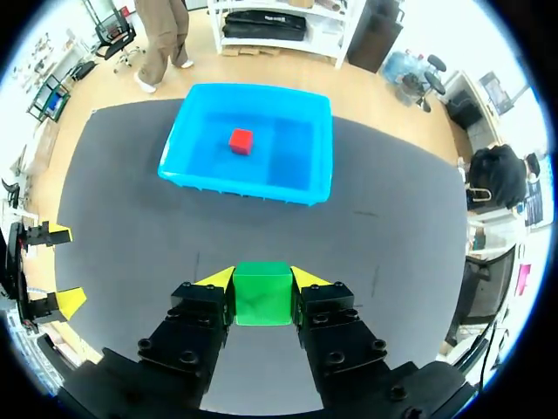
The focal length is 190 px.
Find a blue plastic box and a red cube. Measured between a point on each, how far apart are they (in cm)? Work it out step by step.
Blue plastic box: pixel (288, 168), depth ≈ 29.3 cm
Red cube: pixel (241, 141), depth ≈ 26.6 cm
Difference in the image plane ≈ 8.1 cm
Depth difference = 29.3 − 26.6 = 2.7 cm
Straight-line distance = √(difference in the image plane² + depth difference²) = √(8.1² + 2.7²) = 8.5 cm
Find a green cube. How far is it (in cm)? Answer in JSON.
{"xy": [262, 283], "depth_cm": 9.8}
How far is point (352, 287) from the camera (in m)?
0.262
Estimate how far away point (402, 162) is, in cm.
30.9
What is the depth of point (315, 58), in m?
1.265
